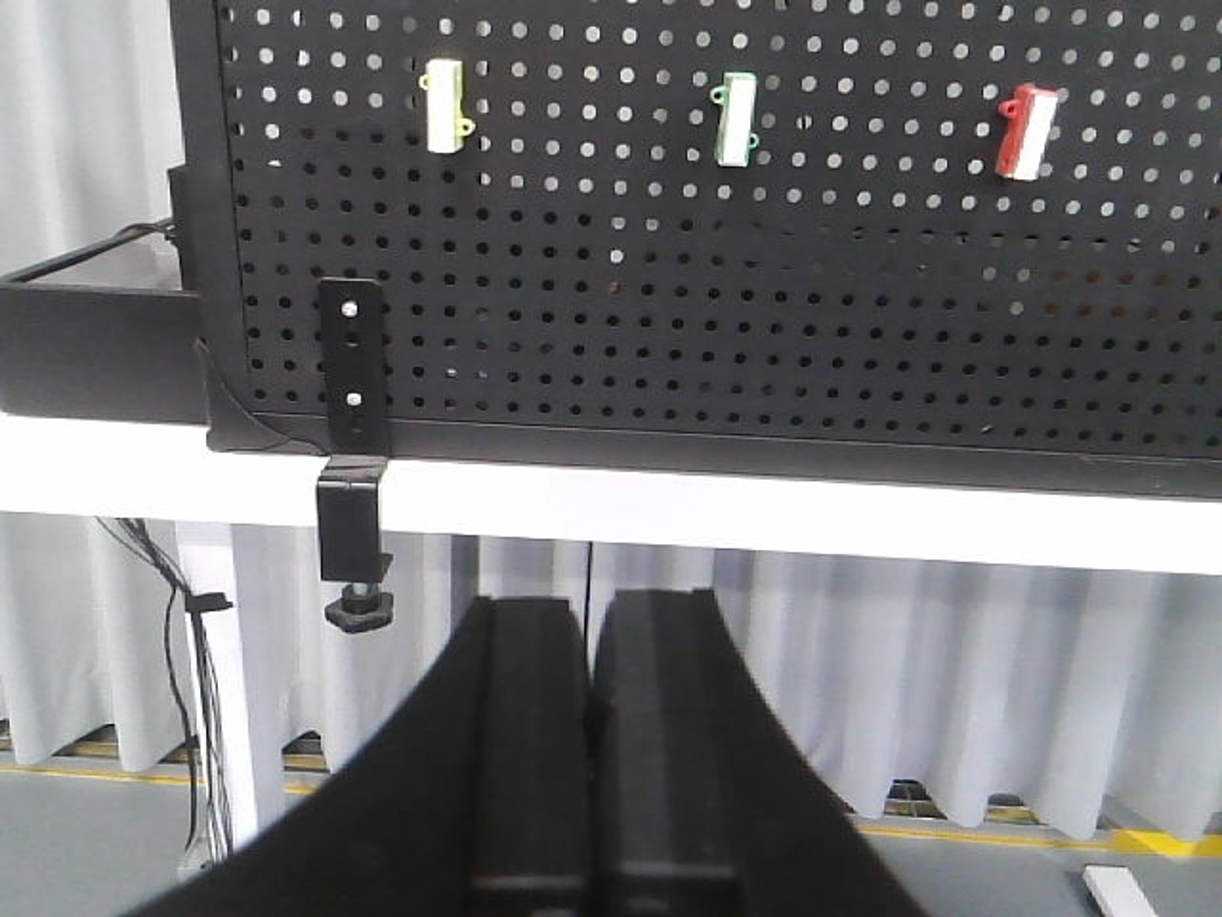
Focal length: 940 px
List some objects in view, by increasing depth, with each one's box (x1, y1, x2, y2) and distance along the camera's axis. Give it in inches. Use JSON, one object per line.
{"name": "red and white clip", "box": [997, 84, 1060, 181], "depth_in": 15.8}
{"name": "green and white clip", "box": [710, 73, 760, 168], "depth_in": 15.9}
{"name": "green and white clip", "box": [418, 59, 475, 155], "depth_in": 15.9}
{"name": "black pegboard", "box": [214, 0, 1222, 458], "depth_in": 17.1}
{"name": "black metal bracket", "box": [317, 279, 393, 634], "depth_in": 17.8}

